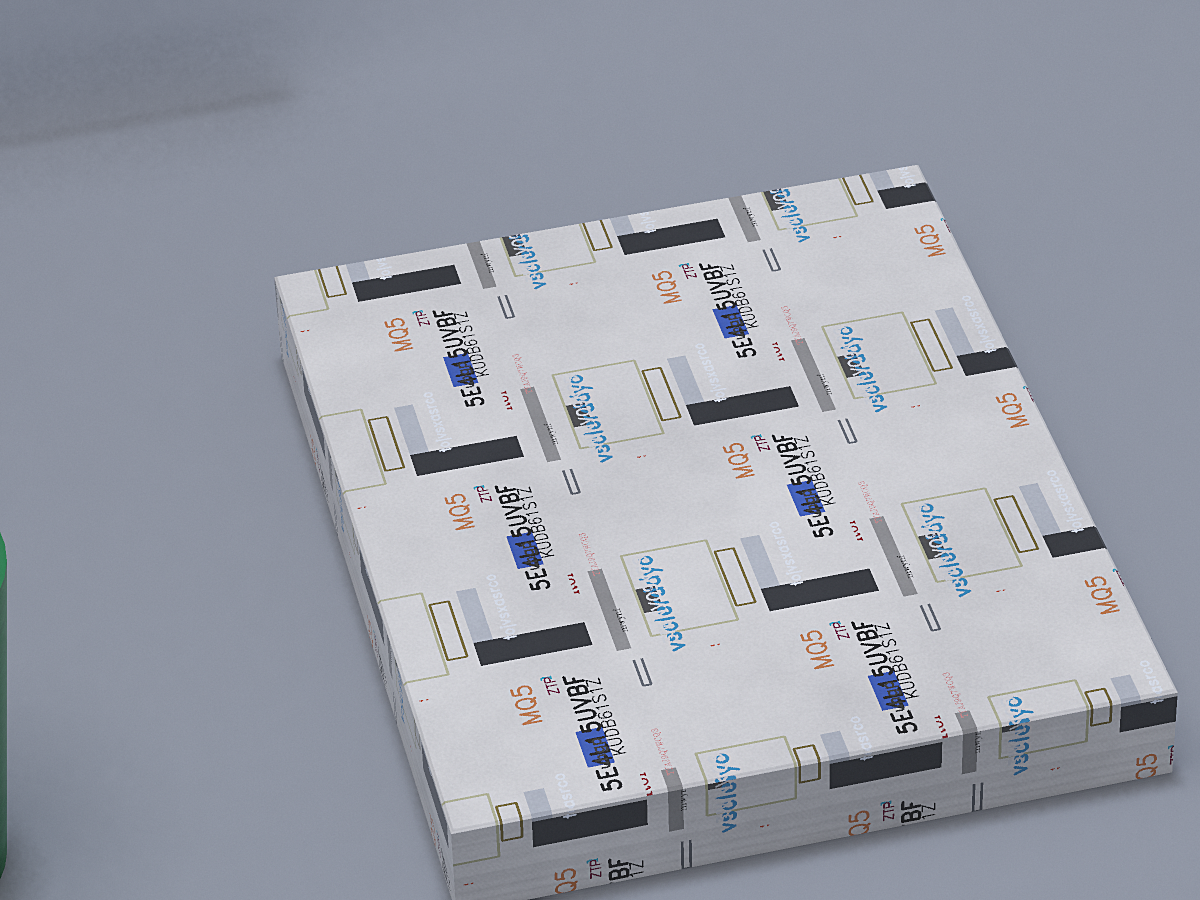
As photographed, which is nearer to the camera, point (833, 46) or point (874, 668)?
point (874, 668)

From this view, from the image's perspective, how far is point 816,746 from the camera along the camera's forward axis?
120.5cm

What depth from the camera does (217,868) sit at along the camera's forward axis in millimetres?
1220

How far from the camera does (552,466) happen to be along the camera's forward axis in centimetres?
128.7

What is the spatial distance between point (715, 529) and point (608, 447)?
4.3cm

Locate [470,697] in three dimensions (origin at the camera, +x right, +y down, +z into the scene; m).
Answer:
(-0.032, 0.062, 1.222)

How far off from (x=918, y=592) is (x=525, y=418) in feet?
0.404

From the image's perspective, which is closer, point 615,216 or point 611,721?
point 611,721

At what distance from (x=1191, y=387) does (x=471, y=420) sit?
202mm

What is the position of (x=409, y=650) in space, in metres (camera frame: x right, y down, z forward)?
(-0.048, 0.050, 1.235)

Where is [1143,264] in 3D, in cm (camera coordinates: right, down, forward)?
(15.4, -5.2, 139.1)

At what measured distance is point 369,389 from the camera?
4.306ft

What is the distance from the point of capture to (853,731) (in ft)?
3.967

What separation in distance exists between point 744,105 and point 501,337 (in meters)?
0.159

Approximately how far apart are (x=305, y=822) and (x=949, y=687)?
16.5 centimetres

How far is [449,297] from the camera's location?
1341mm

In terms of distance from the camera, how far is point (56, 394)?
4.462 ft

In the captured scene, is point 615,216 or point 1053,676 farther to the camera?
point 615,216

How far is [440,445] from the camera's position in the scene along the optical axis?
4.247ft

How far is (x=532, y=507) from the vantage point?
1275 millimetres
